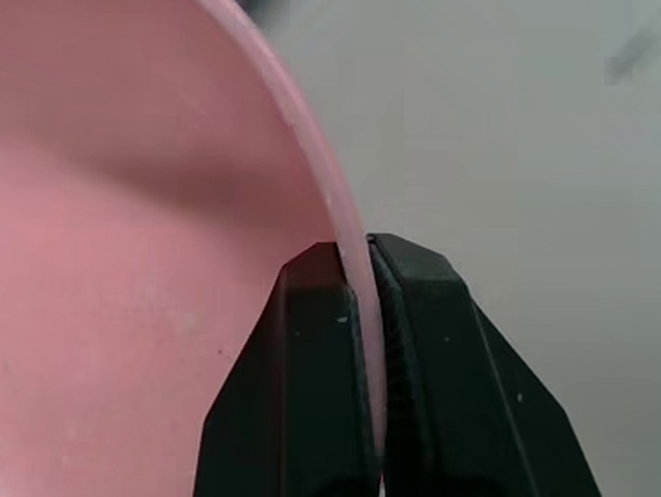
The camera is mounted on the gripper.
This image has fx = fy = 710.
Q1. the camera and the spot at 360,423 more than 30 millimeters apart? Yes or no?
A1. Yes.

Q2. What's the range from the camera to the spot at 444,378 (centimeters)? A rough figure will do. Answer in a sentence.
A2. The spot at 444,378 is at a depth of 7 centimeters.

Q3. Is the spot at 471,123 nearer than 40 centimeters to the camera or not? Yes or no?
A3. Yes.

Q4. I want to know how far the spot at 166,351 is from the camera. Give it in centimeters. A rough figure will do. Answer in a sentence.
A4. The spot at 166,351 has a depth from the camera of 12 centimeters.

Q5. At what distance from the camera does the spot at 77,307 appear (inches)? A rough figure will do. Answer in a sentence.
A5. From the viewpoint of this photo, the spot at 77,307 is 5 inches away.

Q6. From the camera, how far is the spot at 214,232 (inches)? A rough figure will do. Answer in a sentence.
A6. From the viewpoint of this photo, the spot at 214,232 is 5 inches away.

